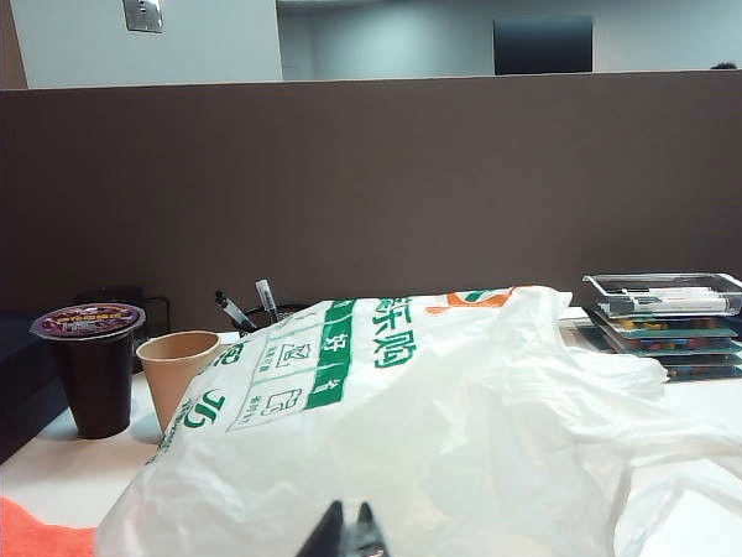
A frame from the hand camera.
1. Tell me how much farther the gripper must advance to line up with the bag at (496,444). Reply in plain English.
Ignoring sideways offset, the bag at (496,444) is ahead of the fingertips along the approach axis by 0.140 m.
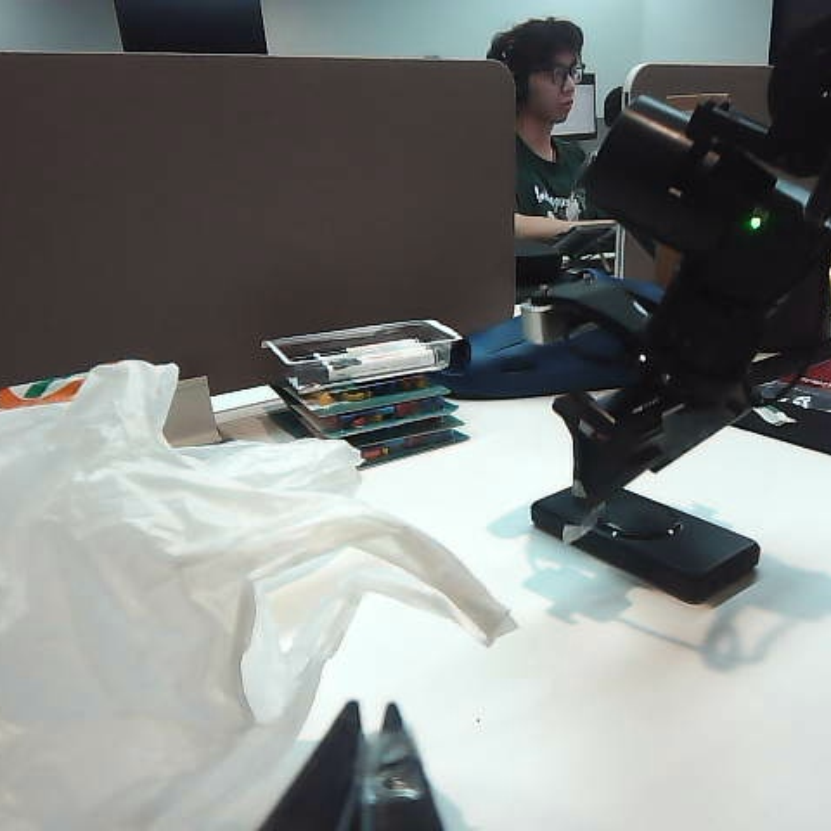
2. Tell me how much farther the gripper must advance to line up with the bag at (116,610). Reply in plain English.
Ignoring sideways offset, the bag at (116,610) is ahead of the fingertips along the approach axis by 0.125 m.
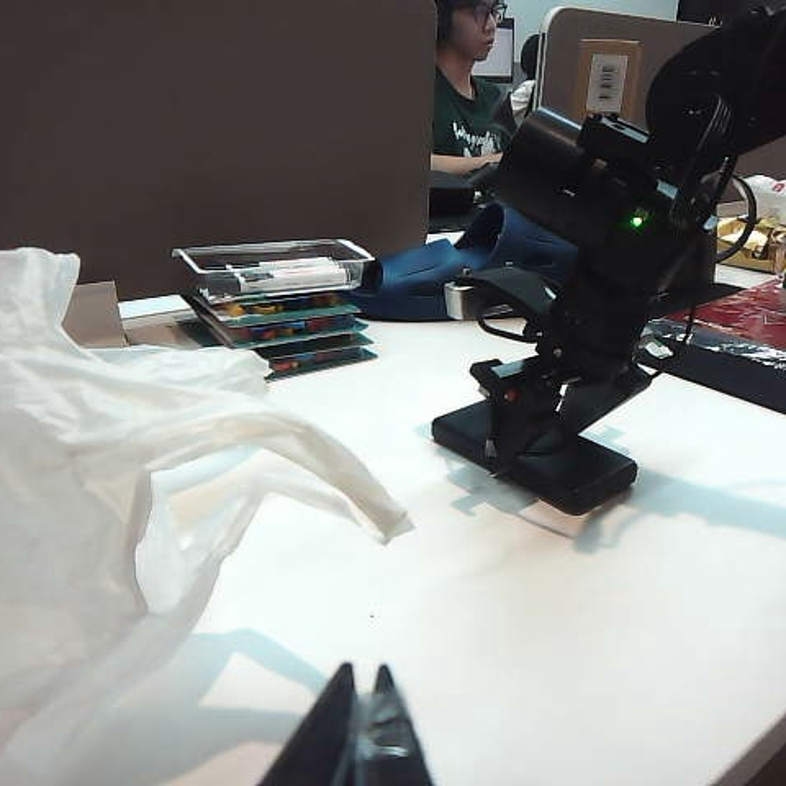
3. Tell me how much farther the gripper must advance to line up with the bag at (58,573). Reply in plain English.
Ignoring sideways offset, the bag at (58,573) is ahead of the fingertips along the approach axis by 0.113 m.
